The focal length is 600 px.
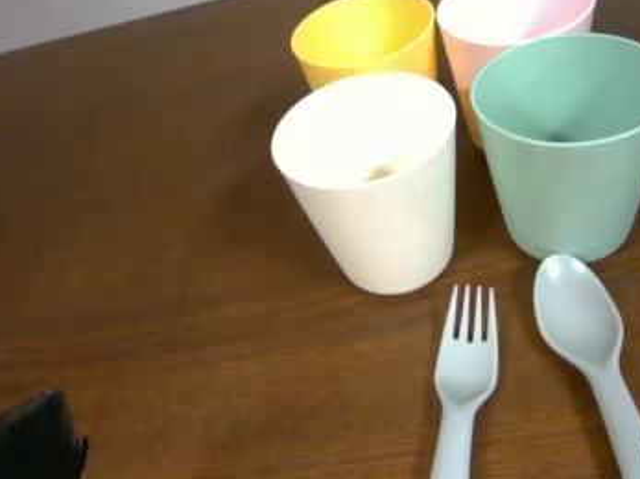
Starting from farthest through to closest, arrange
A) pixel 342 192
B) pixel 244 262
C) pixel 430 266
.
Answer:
pixel 244 262 → pixel 430 266 → pixel 342 192

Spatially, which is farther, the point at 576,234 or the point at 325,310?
the point at 325,310

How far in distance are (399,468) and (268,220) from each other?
0.545 ft

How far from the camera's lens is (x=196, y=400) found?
0.283 m

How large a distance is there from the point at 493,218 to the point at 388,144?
67 millimetres

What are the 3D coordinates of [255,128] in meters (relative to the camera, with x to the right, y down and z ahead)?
(-0.044, -0.078, 0.420)

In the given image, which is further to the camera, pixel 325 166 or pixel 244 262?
pixel 244 262

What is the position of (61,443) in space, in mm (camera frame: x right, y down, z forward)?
(-39, 31, 97)

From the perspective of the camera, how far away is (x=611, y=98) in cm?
25.1

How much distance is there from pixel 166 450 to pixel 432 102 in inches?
7.49

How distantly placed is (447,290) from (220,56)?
32.6 centimetres

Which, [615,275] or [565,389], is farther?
[615,275]

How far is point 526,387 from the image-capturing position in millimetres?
238

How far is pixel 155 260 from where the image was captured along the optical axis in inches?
14.02

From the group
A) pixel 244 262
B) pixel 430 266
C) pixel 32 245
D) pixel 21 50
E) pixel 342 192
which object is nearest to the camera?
pixel 342 192

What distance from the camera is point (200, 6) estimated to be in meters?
0.595

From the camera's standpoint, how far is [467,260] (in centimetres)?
28.9

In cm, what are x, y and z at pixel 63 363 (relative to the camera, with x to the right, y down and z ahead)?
(-13.1, 6.3, 32.2)

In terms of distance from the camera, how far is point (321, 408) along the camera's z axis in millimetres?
261

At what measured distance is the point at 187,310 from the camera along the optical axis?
0.323 metres

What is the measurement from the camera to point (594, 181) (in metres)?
0.217

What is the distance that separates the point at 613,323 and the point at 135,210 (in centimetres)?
28.9

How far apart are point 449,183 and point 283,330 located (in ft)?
0.360
